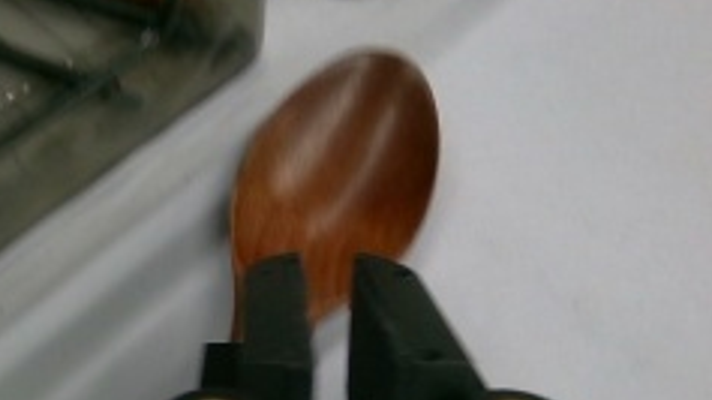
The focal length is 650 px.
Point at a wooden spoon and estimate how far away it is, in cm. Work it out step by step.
Position in the image: (334, 181)
Endpoints: (232, 195), (428, 195)
Apparent size = 428 - 232 = 196 px
True size ≈ 4.4 cm
Distance from the camera = focal length × true size / apparent size = 650 × 4.4 / 196 = 14.6 cm
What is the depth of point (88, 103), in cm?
13.1
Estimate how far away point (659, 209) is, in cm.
15.8
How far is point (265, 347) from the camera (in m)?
0.078
